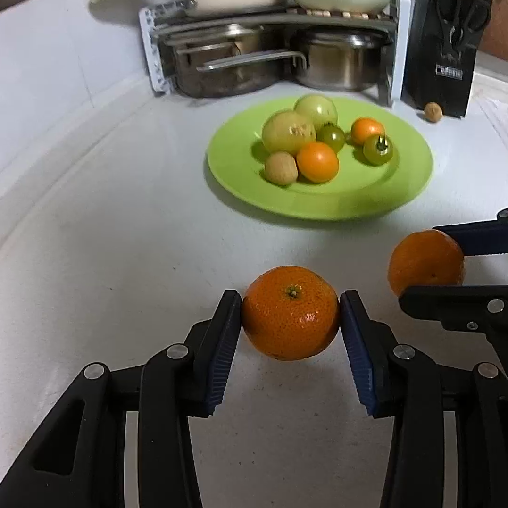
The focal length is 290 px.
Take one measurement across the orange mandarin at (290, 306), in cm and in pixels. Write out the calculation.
Physical span ≈ 4.0 cm
Opposite edges: (290, 265), (290, 361)
Span in the image = 361 − 265 = 96 px
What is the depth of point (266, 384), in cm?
14.2
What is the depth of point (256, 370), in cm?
14.7
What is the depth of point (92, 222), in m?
0.23
